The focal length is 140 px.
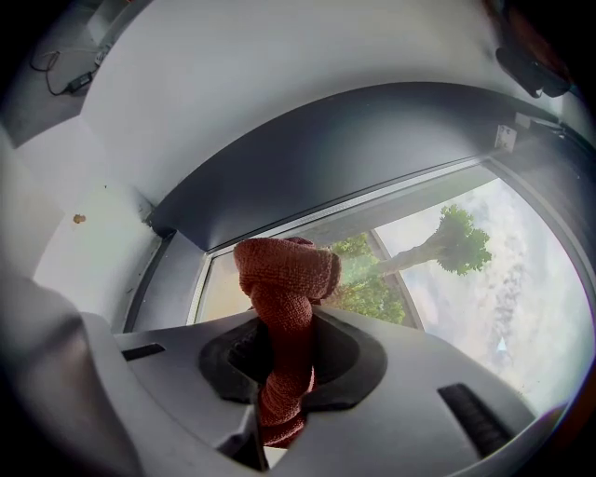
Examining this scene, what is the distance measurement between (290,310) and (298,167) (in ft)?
0.485

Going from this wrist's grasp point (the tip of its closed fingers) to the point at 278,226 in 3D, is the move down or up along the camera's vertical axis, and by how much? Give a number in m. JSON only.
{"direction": "up", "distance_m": 0.065}

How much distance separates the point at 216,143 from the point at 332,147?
0.476ft

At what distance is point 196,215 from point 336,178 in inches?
7.97

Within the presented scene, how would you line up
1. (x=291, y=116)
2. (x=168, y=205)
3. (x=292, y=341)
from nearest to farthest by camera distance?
(x=292, y=341) → (x=291, y=116) → (x=168, y=205)

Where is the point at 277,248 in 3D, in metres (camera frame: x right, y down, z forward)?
(-0.011, 0.008, 0.088)

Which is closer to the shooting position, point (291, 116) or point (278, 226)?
point (291, 116)

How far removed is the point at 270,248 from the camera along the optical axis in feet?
0.286

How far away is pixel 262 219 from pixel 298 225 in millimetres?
54

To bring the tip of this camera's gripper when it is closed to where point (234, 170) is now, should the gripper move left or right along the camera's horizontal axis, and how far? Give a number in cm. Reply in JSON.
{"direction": "left", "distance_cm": 6.8}

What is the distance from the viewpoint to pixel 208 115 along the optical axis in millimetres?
123

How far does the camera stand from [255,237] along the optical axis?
217 mm

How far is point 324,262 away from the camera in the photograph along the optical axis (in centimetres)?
8.6

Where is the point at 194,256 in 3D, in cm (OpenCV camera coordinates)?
(-17.2, 3.6, 20.7)

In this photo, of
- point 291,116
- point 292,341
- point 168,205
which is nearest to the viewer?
point 292,341

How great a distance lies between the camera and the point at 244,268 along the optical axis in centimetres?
8.4

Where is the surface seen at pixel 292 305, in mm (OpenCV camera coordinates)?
(-2, 40, 77)

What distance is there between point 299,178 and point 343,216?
3.32 inches

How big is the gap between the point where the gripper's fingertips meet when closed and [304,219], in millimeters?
121

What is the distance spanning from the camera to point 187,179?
0.490 ft

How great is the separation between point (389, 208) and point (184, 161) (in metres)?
0.304

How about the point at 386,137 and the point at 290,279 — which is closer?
the point at 290,279

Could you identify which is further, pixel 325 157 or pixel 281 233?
pixel 281 233

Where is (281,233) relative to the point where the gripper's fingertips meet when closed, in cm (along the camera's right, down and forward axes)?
(-1.5, -5.6, 10.9)

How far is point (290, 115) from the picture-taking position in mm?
123

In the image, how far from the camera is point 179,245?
0.609ft

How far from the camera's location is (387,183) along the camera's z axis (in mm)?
166
